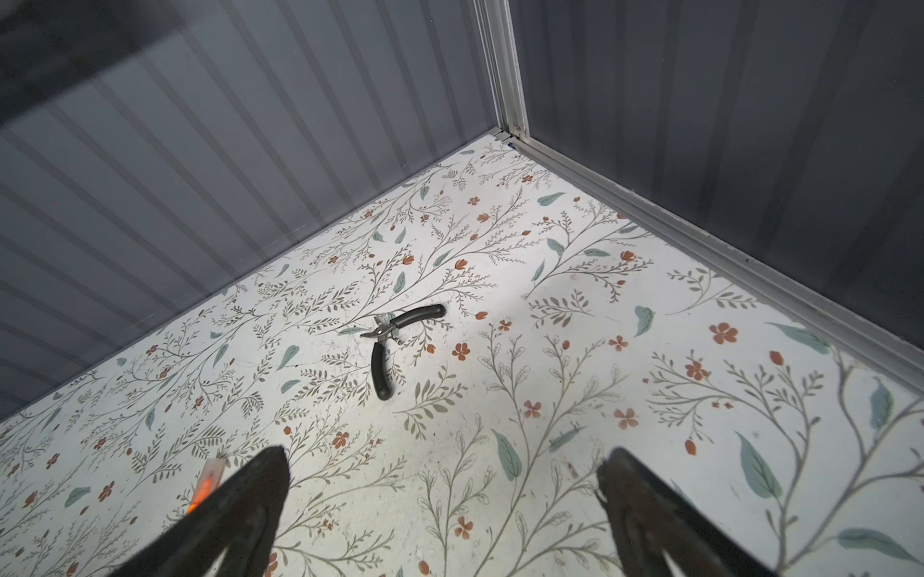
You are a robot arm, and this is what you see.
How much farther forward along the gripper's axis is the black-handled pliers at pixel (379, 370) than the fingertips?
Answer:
175 mm
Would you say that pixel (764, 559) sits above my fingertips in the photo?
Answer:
No
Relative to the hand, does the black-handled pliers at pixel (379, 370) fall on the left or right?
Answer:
Left
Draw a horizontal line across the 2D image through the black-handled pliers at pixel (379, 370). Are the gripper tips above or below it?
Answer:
Below
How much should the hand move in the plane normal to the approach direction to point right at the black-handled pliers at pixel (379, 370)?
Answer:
Left 58 mm, down 118 mm
